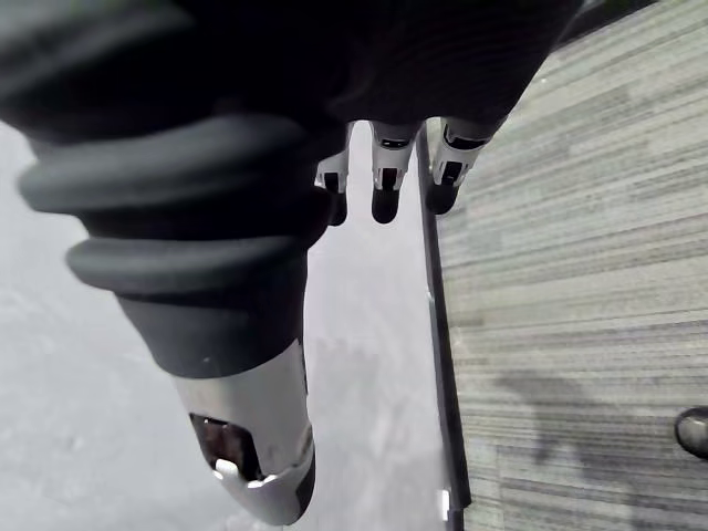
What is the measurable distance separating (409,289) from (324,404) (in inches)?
12.99

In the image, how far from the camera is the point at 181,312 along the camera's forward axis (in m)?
0.053

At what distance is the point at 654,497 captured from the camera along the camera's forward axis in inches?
18.58

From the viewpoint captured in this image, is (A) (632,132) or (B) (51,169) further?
(A) (632,132)

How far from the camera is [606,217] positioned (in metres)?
0.587

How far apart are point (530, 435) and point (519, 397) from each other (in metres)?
0.064

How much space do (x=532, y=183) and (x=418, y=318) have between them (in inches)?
14.20

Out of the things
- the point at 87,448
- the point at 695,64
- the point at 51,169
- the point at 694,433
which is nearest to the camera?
the point at 51,169

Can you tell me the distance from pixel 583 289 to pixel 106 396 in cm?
68.9

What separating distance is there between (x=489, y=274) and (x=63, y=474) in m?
0.699

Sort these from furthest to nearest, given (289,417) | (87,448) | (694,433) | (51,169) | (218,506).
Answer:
(694,433) > (218,506) > (87,448) > (289,417) > (51,169)

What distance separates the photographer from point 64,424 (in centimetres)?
22.3

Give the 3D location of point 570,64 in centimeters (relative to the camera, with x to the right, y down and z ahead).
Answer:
(46.2, -43.8, 68.0)

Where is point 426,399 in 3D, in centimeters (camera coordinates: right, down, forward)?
(15.1, 22.7, 62.2)

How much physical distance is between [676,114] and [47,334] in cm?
88.8

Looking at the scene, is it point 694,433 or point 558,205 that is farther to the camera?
point 558,205

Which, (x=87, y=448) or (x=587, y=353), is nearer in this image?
(x=87, y=448)

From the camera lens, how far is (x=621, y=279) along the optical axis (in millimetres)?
555

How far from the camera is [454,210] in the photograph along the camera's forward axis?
0.784 meters

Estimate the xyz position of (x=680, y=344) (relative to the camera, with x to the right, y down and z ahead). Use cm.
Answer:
(50.2, 10.0, 49.2)

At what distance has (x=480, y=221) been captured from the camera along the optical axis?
73.6 centimetres

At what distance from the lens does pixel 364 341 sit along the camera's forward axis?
20.08 inches

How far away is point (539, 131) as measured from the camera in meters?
0.695
